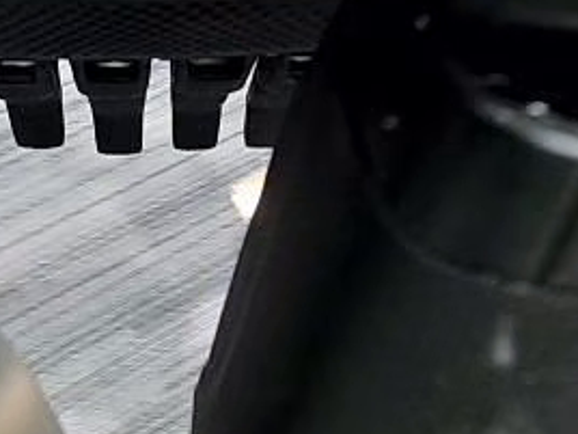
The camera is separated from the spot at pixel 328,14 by 0.071 m.
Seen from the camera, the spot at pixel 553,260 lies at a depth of 0.052 m.
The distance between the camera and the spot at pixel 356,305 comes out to 0.055 m.
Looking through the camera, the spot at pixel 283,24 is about 0.076 m away.
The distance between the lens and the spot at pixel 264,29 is 0.078 m.
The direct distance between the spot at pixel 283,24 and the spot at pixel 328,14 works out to 0.007 m.
